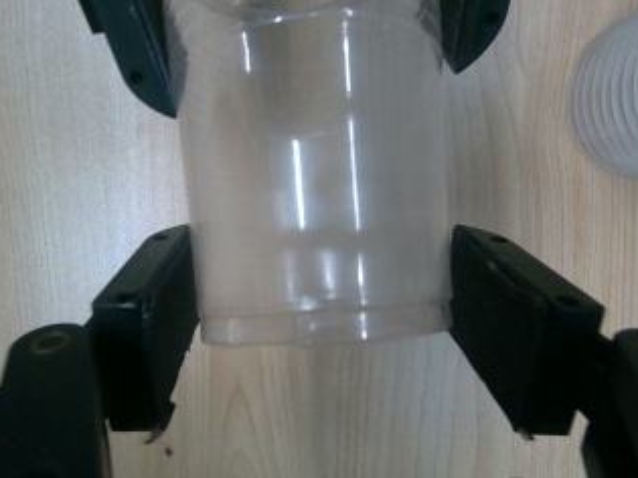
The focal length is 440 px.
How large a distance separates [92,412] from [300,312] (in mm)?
38

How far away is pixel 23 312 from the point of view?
180mm

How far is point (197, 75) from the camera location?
9.1cm

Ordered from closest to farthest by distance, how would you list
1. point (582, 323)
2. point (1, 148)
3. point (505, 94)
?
point (582, 323)
point (1, 148)
point (505, 94)

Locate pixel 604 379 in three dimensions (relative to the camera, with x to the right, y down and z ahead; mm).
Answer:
(42, 21, 70)

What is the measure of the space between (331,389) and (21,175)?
0.164 meters

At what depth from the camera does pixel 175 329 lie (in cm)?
8.2

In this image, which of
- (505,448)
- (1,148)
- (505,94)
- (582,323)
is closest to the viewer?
(582,323)

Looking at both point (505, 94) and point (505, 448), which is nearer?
point (505, 94)

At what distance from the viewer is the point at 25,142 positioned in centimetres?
17.1

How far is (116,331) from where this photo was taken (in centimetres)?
6.7

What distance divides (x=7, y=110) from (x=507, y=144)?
214 millimetres

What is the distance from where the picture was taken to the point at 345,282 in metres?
0.080

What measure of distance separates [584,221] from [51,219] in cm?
23.6

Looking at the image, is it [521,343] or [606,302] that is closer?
[521,343]

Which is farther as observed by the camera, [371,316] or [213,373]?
[213,373]

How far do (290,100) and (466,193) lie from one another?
0.144m

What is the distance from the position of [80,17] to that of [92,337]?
0.159 m

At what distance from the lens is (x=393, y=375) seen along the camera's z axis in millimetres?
207

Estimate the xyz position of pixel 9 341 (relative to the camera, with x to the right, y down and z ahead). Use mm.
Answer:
(-136, 45, 180)

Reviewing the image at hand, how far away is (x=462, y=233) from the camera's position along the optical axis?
0.099 meters

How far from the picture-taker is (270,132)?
0.251ft

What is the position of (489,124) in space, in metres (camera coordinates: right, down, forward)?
(0.074, -0.050, 0.199)
